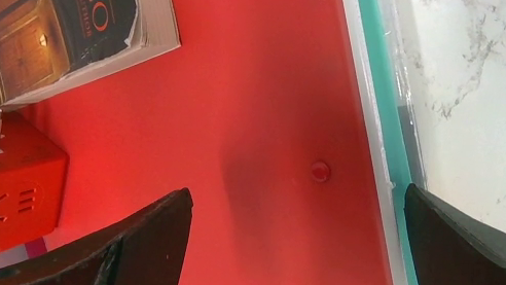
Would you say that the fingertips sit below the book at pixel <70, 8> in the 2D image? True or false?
true

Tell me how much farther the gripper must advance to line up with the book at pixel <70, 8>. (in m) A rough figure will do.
0.08 m

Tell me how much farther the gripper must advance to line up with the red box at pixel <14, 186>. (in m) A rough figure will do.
0.04 m

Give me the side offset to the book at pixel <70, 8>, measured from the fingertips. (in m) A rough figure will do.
left: 0.10 m

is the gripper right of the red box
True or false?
true

